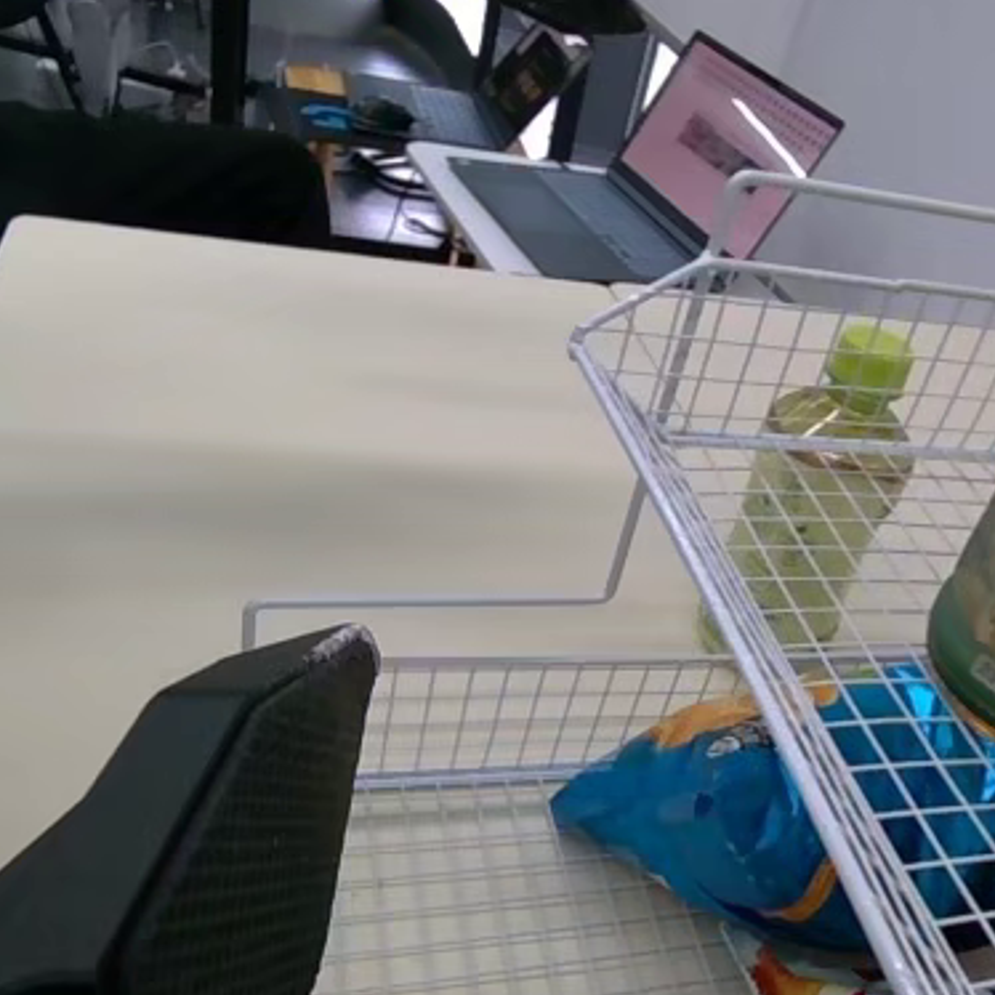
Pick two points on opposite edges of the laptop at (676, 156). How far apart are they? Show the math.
Physical span ≈ 35.5 cm
Edge pixels: (515, 241), (798, 93)
Apparent span = √((798 − 515)² + (241 − 93)²) = 319 px
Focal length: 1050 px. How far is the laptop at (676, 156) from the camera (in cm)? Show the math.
Distance from the camera = focal length × physical span ÷ apparent span = 1050 × 35.5 ÷ 319 = 116.8 cm
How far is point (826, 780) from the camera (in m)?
0.162
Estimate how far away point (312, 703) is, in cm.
8.4
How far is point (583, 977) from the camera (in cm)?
30.6
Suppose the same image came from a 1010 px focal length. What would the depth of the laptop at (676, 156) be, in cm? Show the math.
Distance from the camera = focal length × physical span ÷ apparent span = 1010 × 35.5 ÷ 319 = 112.4 cm
